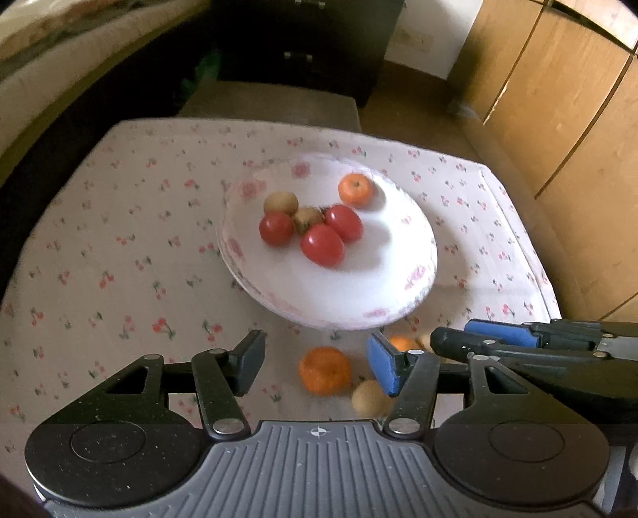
Prompt: Suppose the right arm holds the white floral plate at (386, 274) and the left arm holds the small orange at (324, 369), each across its width. Which arm has its fingers farther apart, right arm or left arm?
Response: right arm

Prompt: Would a sleeve tailored to the white floral plate at (386, 274) be too loose on the small orange at (324, 369)?
Response: yes

